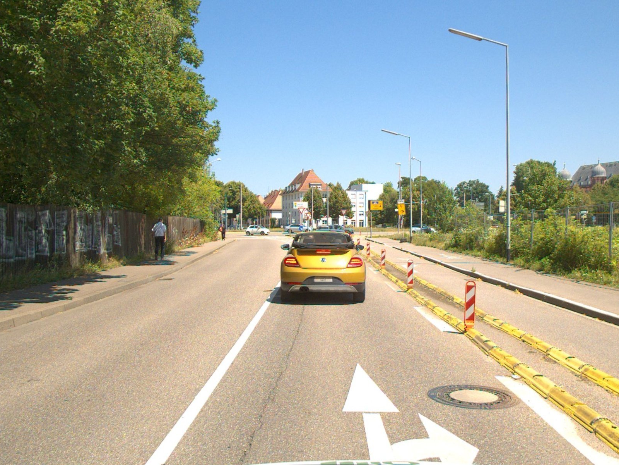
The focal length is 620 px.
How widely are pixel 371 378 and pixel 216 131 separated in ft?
59.8

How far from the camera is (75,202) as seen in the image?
19.8 meters

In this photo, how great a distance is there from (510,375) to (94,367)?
4732 mm

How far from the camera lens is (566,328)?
1015 centimetres

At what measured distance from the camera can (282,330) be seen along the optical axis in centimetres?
962

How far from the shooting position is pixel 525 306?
1303 centimetres

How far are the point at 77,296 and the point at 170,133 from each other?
34.4 ft

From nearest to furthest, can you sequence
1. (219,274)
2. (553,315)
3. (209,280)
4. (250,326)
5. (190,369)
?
(190,369)
(250,326)
(553,315)
(209,280)
(219,274)

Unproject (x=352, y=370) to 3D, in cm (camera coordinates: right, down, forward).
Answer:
(48, 147, 696)

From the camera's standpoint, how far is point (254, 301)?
13.7m

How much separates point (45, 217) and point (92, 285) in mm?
2857

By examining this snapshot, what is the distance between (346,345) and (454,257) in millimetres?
21912

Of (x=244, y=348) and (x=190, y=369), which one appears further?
(x=244, y=348)

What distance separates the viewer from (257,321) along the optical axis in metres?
10.6

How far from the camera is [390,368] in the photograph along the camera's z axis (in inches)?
279

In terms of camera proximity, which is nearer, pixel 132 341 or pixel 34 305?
pixel 132 341

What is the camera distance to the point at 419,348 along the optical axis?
325 inches

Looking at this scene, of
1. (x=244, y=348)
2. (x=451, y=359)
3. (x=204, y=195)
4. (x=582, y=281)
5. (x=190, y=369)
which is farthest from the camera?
(x=204, y=195)

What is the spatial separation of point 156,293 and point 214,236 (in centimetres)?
4431

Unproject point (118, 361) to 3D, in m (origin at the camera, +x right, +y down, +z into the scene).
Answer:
(-2.31, 1.48, 7.67)

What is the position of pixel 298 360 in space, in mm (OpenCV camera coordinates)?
(-133, 1458, 7516)

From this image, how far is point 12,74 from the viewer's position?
10.3 metres
